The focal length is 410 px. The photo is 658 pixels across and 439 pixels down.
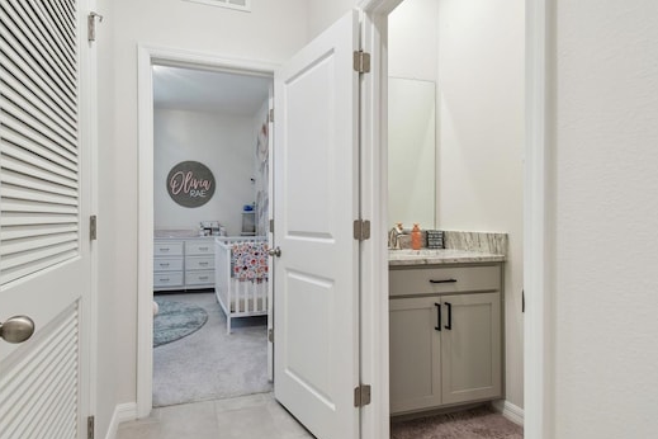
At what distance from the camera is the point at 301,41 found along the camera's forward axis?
2.70 m

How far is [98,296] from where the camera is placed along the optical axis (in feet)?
5.30

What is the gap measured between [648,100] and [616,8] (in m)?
0.19

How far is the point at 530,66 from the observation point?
92cm

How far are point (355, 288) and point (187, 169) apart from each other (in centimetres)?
525

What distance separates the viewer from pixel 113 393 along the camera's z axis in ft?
6.69

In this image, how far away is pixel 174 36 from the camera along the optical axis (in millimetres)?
2421

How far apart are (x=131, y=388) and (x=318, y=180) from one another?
5.12 feet

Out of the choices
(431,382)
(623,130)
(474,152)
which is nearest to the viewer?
(623,130)

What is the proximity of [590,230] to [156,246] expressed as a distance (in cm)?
576

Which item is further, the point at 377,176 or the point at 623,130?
the point at 377,176

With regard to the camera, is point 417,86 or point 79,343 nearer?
point 79,343

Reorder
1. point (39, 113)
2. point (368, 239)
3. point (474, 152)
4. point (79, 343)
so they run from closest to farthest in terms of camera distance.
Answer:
point (39, 113) < point (79, 343) < point (368, 239) < point (474, 152)

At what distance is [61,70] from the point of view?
1.17m

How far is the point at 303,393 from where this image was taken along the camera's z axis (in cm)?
212

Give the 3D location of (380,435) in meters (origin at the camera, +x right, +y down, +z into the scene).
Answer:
(0.22, 0.94, 1.78)

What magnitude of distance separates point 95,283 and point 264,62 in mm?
1678

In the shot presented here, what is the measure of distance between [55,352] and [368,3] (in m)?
1.71

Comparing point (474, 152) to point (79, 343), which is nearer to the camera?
point (79, 343)

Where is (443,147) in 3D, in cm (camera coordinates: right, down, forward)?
(77, -49, 286)

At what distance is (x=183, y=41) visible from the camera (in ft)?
8.00

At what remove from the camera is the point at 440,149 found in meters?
2.88

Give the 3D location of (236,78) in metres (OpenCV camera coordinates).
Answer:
(-1.11, -1.68, 4.90)
